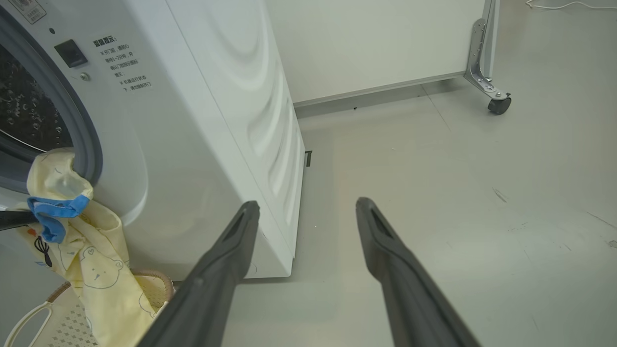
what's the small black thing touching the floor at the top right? a caster wheel
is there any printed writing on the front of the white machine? yes, there's some dark printed text on it.
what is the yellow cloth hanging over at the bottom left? a basket with holes in it
How far into the scene is the castor leg located at 493,91, counting from the camera, in cm? Roughly is fine. Say it as you would aloud. seventy-four centimetres
How far is the point located at 95,265 from me, looking through this camera, in cm? Roughly is fine. Say it as you would aloud. thirty-seven centimetres
Depth estimate for the white washing machine located at 199,121, please. Give it in cm. Roughly is fine. Say it as you would aloud. twenty-five centimetres
distance from the castor leg located at 493,91 to the point located at 95,265, in cm? Roughly is fine. Say it as you would aloud. one hundred six centimetres
